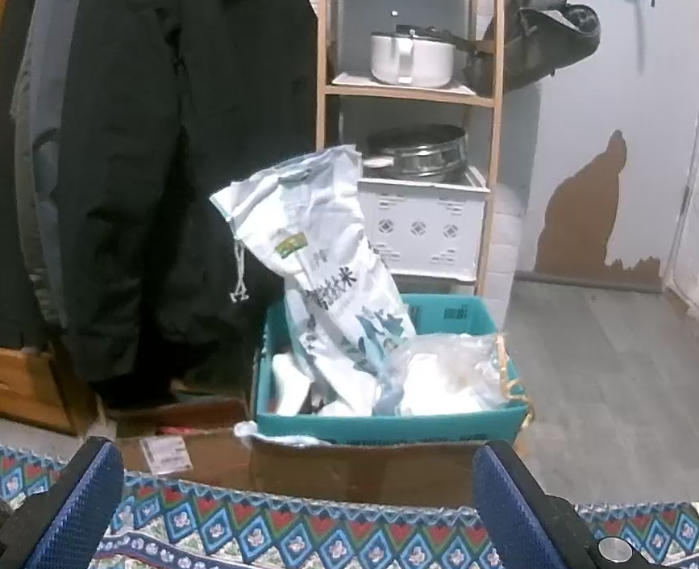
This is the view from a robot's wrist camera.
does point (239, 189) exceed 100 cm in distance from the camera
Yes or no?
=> no
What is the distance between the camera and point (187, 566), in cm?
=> The camera is separated from point (187, 566) by 36.3 cm.
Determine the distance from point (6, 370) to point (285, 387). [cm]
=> The vector from point (6, 370) to point (285, 387) has a length of 65.3 cm.
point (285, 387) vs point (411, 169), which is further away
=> Given point (285, 387) and point (411, 169), the farther one from the lens is point (411, 169).
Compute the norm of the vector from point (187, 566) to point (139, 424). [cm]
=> The real-world distance between point (187, 566) and point (139, 424) is approximately 56.6 cm.
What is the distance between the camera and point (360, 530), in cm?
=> The camera is separated from point (360, 530) by 41.0 cm.
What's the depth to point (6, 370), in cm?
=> Point (6, 370) is at a depth of 85.6 cm.
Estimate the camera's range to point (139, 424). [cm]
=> From the lens, point (139, 424) is about 86.3 cm away.
